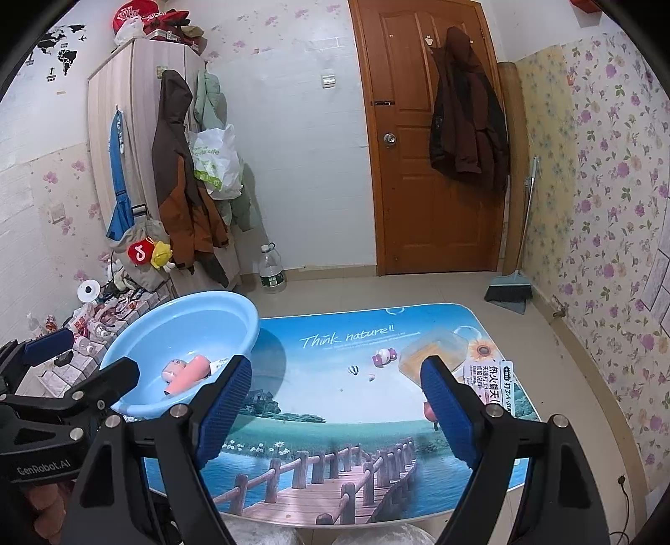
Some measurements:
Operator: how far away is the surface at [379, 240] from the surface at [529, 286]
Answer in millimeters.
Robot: Approx. 1005 millimeters
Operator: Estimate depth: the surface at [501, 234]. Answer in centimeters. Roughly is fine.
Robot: Approx. 150 centimeters
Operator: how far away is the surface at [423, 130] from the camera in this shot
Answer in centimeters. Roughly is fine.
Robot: Approx. 125 centimeters
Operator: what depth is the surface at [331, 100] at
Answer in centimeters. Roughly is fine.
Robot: Approx. 122 centimeters
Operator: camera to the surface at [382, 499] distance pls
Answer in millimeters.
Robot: Approx. 180 millimeters
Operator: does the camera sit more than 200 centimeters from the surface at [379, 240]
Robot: No
